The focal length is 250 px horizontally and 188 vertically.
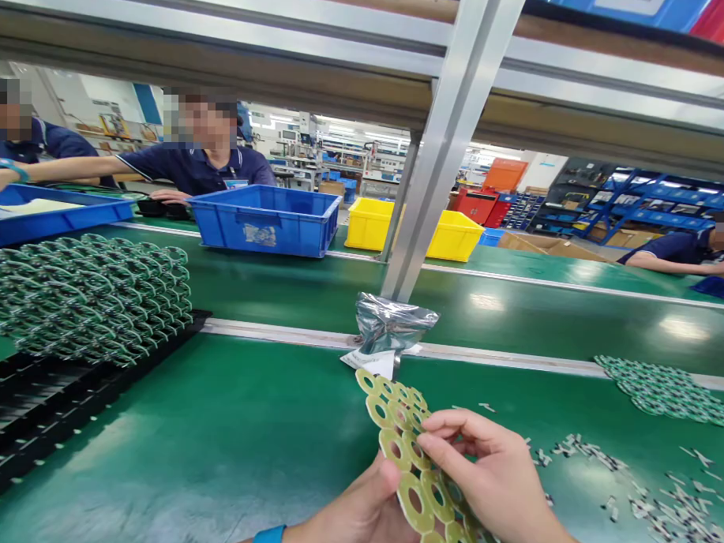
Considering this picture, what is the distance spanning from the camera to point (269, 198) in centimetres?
108.9

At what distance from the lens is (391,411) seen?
0.707 ft

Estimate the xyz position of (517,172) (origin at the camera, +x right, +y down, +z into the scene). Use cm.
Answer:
(293.2, -246.3, 450.3)

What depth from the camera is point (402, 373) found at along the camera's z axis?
0.378 meters

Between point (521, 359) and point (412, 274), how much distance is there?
34.6 centimetres

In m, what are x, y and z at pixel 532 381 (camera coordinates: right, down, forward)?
(0.291, 0.250, 0.387)

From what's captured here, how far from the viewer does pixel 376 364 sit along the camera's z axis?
1.135 feet

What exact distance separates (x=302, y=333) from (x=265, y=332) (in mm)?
61

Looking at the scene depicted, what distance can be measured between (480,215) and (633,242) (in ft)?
11.979

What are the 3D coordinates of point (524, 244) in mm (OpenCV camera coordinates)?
(1011, -222, 1459)

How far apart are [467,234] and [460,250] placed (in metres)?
0.073

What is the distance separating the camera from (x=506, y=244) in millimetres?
1590

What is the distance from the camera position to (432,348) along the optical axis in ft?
1.456

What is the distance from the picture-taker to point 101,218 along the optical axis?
0.830 metres

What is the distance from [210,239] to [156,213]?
0.424 m

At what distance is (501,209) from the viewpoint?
5036 mm

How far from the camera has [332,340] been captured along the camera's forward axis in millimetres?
437

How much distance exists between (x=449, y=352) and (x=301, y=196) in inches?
37.77
